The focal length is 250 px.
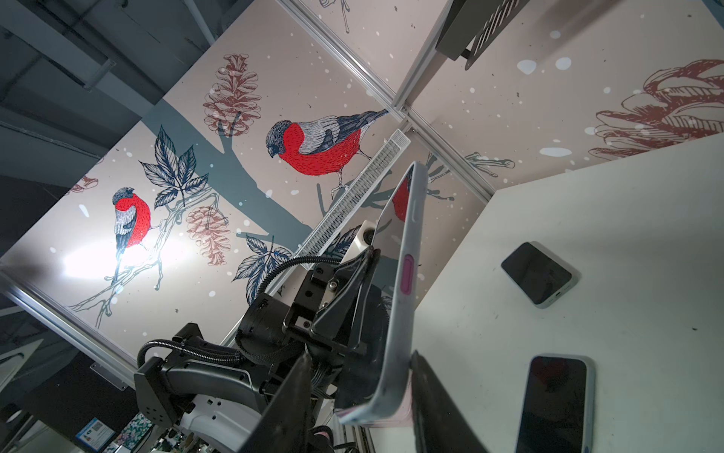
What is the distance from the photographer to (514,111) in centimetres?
58.4

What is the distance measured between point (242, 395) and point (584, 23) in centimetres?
70.7

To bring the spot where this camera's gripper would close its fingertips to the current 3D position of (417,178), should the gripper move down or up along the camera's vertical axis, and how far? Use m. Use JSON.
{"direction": "up", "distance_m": 0.078}

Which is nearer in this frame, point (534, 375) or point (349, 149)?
point (534, 375)

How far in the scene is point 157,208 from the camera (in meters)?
0.721

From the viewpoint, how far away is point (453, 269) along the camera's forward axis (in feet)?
2.365

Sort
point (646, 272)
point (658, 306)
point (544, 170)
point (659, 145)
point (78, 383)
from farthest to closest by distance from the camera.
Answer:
point (78, 383), point (544, 170), point (659, 145), point (646, 272), point (658, 306)

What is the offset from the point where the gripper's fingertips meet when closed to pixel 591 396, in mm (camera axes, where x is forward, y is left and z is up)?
(193, -262, -132)

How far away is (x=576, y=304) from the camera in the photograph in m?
0.373

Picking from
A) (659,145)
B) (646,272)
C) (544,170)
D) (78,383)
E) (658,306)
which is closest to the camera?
(658,306)

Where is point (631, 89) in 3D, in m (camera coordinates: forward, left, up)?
(0.412, -0.441, 0.202)

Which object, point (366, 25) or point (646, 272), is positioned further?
point (366, 25)

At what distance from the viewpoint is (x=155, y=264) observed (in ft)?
2.341

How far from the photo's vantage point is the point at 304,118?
2.606 feet

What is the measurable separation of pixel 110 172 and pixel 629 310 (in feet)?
3.687

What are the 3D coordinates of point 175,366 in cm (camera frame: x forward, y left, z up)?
(35.2, 25.5, -18.4)

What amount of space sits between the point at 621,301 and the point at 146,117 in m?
1.095

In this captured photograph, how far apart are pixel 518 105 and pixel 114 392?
1279mm

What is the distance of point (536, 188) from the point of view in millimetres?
643

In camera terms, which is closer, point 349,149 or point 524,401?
point 524,401

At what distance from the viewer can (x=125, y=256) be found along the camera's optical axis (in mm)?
701

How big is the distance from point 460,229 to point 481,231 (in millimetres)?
133

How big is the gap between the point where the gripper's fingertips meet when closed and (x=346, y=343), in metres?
0.129

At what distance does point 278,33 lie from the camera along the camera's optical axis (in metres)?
0.786

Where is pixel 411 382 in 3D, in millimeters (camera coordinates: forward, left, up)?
(93, -19, -54)

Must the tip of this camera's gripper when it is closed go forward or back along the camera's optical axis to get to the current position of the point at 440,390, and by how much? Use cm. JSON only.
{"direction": "back", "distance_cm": 2.0}

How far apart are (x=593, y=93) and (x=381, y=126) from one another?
1.703ft
